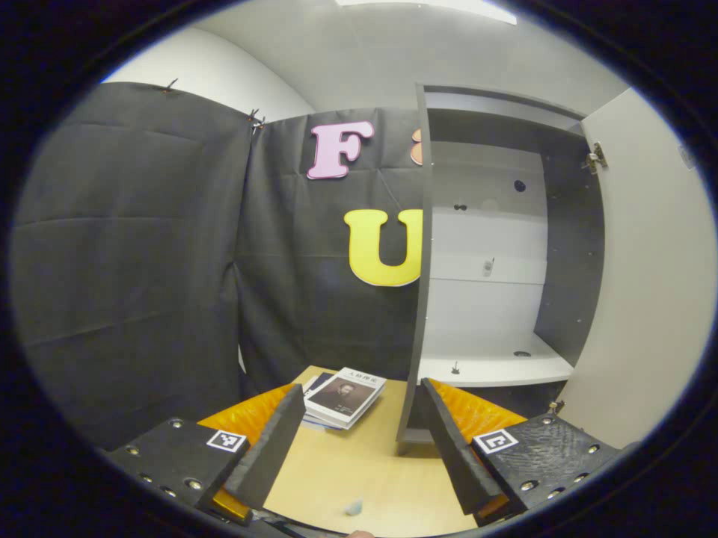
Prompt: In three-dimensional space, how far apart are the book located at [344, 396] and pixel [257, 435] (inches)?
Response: 25.1

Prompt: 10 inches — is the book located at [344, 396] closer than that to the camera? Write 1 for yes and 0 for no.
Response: 0

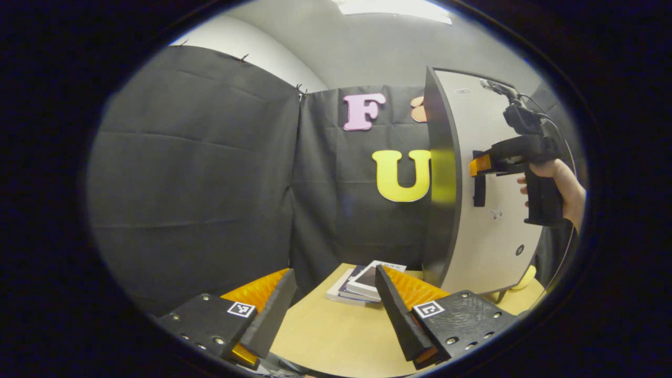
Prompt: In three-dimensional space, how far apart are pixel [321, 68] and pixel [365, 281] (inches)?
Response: 121.6

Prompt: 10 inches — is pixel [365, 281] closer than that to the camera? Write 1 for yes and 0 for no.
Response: 0

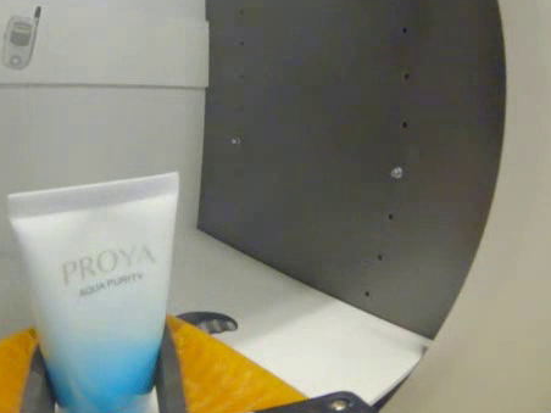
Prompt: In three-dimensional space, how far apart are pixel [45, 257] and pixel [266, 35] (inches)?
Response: 11.5

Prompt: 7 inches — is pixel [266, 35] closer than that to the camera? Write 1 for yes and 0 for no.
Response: 0

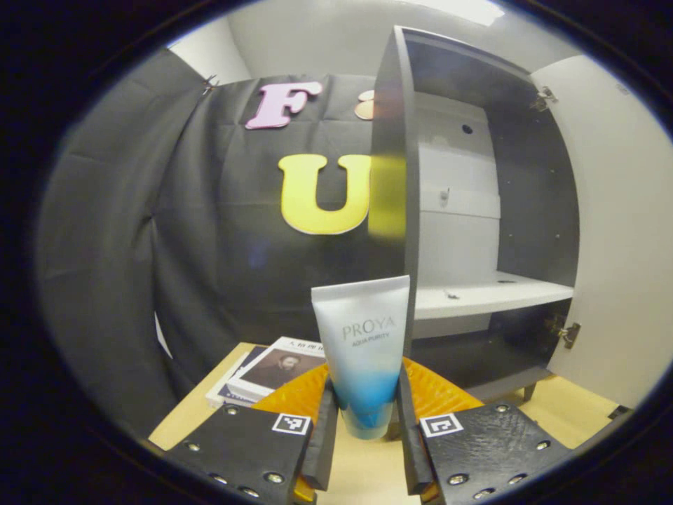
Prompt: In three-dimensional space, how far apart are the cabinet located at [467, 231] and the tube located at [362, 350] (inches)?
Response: 21.4

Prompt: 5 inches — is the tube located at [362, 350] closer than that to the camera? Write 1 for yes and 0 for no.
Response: 1

